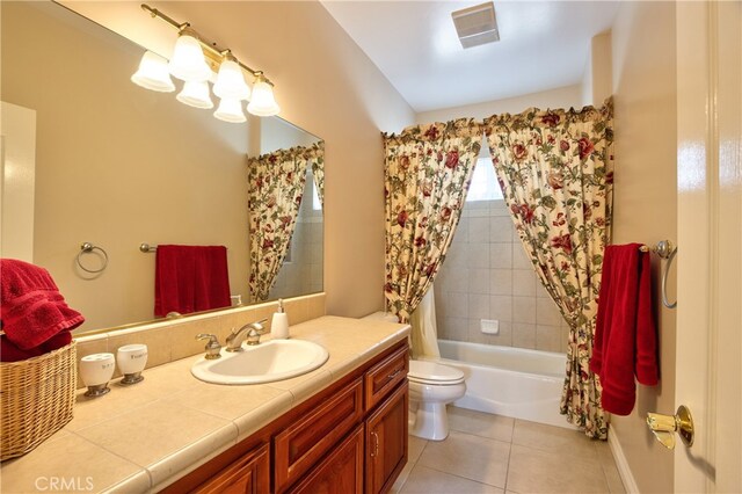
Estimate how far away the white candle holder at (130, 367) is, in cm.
91.5
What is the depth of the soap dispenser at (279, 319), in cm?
138.0
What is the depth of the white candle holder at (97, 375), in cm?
82.7
